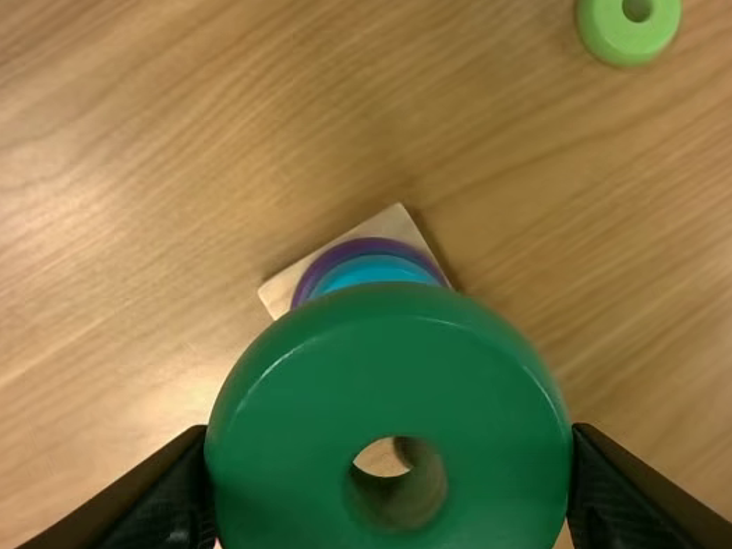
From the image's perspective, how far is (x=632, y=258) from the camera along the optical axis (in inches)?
11.87

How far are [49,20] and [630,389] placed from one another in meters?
0.363

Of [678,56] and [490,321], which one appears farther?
[678,56]

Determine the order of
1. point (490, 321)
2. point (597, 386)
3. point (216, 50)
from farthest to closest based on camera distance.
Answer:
point (597, 386) > point (216, 50) > point (490, 321)

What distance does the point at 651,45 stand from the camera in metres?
0.274

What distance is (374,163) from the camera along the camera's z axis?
0.286 meters

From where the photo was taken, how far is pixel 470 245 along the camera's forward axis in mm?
294

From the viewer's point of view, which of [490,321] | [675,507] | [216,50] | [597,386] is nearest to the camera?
[675,507]

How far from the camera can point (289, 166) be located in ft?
0.929

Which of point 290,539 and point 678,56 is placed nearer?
point 290,539

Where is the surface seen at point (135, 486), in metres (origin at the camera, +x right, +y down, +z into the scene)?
(-0.029, 0.027, 0.069)

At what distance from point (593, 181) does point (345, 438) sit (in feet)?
0.862

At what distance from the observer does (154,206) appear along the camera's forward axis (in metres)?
0.279

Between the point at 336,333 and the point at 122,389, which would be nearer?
the point at 336,333

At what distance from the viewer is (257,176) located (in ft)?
0.926

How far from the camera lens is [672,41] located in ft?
0.968

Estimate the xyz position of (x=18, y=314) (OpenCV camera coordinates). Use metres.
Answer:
(-0.174, 0.020, 0.278)

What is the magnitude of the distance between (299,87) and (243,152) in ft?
0.145

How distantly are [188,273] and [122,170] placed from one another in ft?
0.200

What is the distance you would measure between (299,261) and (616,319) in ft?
0.594

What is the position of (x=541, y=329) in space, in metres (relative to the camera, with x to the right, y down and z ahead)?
(0.098, 0.031, 0.300)

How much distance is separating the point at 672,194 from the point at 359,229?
18.2 cm

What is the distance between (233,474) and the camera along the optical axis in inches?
3.17
